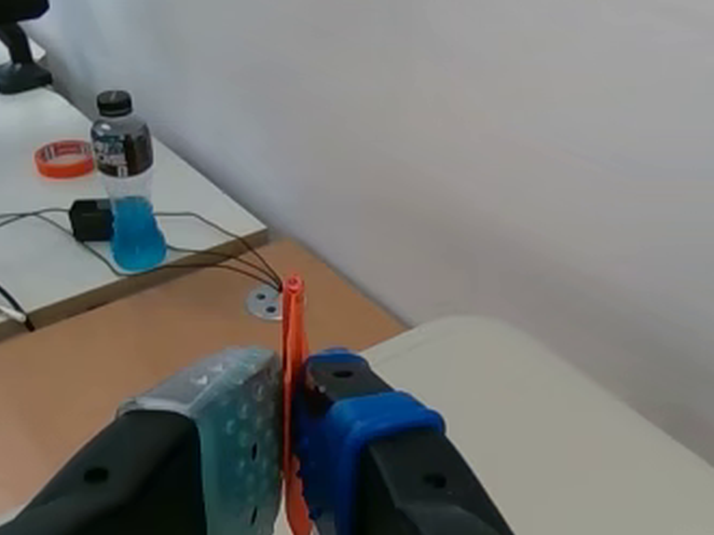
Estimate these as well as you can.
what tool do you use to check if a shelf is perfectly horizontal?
a spirit level
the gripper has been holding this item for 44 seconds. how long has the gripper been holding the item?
it's been holding it for 44 seconds.
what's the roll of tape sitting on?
a white tabletop
Say the depth of the orange handle near column 292, row 382.
0.127 metres
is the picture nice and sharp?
no, it's a bit soft and blurry
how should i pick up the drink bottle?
grip it around the middle and keep it upright, without squeezing too hard.
what is distance of point column 46, row 1 to the camera
1.408 metres
